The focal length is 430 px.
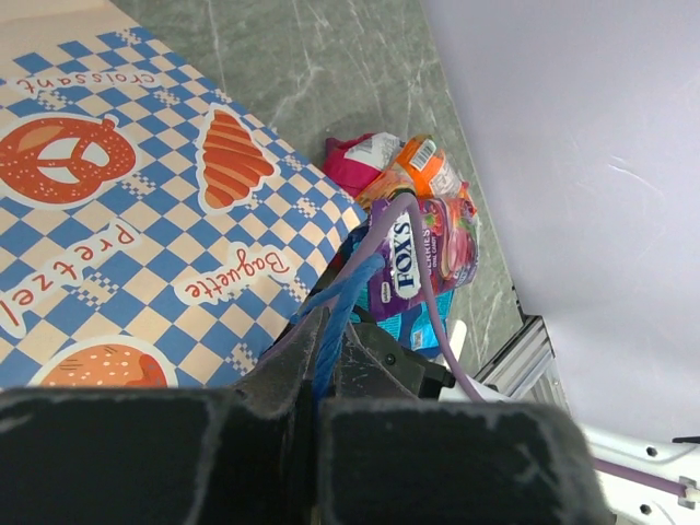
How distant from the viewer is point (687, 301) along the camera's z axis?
2.044 ft

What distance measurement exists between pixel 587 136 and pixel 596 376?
44.8 centimetres

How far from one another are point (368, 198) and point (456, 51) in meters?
0.384

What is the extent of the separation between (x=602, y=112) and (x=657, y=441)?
0.474 meters

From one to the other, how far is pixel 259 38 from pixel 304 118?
0.100m

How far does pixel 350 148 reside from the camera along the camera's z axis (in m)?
0.480

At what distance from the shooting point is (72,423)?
0.110 feet

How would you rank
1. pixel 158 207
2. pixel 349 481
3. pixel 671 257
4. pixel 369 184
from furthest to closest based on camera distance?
pixel 671 257 → pixel 369 184 → pixel 158 207 → pixel 349 481

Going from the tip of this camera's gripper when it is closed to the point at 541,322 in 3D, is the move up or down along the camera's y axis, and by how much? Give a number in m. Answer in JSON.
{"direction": "down", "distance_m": 0.089}

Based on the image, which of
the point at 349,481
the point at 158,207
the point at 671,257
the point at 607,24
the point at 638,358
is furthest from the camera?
the point at 638,358

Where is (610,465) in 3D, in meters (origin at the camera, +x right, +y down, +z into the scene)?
(0.171, 0.131, 0.277)

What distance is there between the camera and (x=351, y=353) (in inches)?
3.96

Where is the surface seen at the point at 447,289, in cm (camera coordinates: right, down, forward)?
(12.0, 2.9, 52.1)

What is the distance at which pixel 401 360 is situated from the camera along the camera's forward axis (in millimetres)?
243

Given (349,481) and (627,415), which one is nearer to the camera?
(349,481)

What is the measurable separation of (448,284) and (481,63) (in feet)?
1.282

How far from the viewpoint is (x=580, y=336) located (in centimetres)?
77.8

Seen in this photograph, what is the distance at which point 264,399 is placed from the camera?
0.074 meters

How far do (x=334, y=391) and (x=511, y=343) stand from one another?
2.488ft

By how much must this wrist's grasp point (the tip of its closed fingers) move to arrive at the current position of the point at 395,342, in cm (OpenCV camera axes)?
(2.6, 2.6, 9.7)

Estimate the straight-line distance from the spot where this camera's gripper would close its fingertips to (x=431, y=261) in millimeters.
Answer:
356

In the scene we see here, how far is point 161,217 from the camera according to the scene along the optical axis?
0.170 meters

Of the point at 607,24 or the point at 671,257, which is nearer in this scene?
the point at 607,24

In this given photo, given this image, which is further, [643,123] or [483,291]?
[483,291]

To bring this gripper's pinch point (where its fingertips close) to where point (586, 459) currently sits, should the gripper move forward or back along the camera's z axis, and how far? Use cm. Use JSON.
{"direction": "back", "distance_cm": 11.6}

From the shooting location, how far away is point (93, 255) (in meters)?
0.150

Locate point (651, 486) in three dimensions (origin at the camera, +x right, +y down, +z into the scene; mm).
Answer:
(188, 137, 264)
